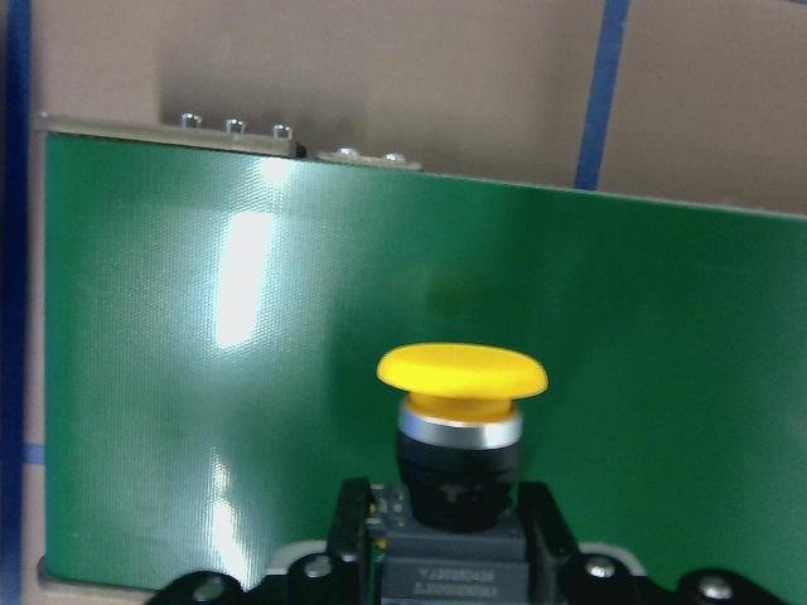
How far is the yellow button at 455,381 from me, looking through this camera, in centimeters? It's 13.8 cm away.
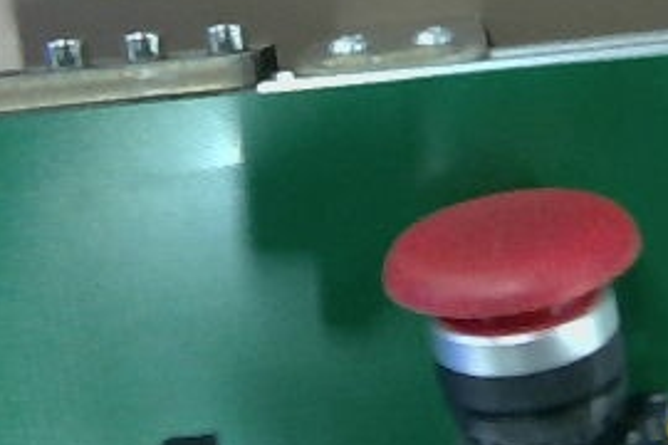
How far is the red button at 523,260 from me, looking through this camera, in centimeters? It's 17.5 cm away.
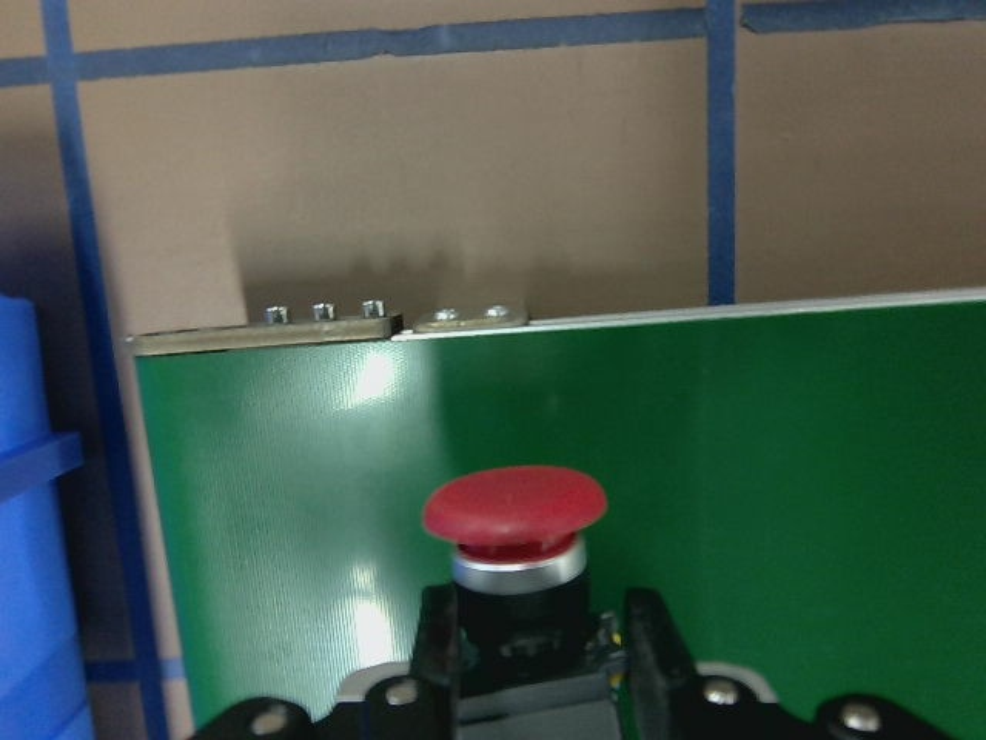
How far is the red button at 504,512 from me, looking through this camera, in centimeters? It's 15.7 cm away.
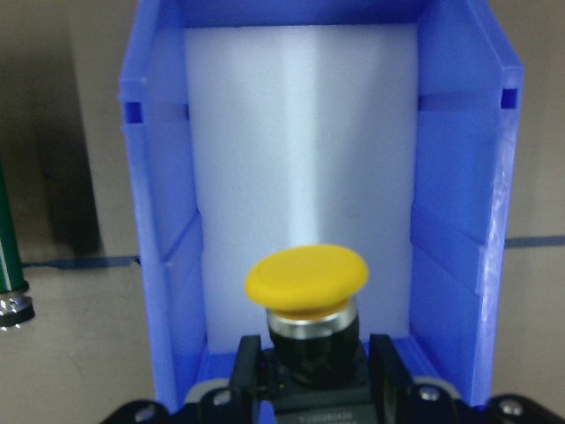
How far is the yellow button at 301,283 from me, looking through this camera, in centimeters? It's 13.4 cm away.
